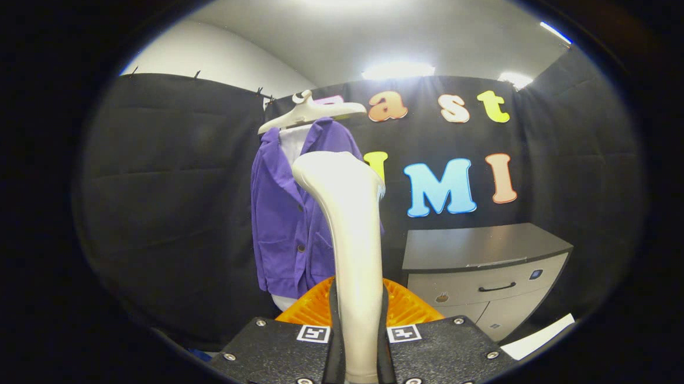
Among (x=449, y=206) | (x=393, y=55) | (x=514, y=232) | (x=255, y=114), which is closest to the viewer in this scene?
(x=514, y=232)

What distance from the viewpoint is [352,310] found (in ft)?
0.290

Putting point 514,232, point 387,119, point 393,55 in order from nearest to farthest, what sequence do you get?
1. point 514,232
2. point 387,119
3. point 393,55

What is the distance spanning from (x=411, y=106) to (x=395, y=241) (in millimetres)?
870

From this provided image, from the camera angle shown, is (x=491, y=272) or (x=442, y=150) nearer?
(x=491, y=272)

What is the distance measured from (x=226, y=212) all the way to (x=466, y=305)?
3.838 ft

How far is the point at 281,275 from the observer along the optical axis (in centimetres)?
50.3

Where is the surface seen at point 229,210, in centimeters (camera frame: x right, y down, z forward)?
(-65.1, 11.4, 96.2)

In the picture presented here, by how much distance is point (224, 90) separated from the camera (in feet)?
3.246

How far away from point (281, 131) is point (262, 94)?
3.967 feet

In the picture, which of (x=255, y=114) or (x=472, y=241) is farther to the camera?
(x=255, y=114)

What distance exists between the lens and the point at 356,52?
208.1 centimetres

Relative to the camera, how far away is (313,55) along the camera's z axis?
2.169 meters

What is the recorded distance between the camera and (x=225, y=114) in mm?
1018

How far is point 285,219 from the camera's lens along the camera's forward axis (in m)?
0.515

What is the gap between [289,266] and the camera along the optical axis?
19.68 inches

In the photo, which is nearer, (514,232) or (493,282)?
(493,282)

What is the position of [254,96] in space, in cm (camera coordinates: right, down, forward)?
(-73.2, -88.8, 125.7)

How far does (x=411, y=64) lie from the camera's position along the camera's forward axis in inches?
86.33

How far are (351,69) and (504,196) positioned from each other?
3053 mm

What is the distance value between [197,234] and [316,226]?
769 mm

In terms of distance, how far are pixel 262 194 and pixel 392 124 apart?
0.808 metres

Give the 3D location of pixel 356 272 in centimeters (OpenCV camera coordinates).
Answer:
(0.8, 5.6, 10.6)
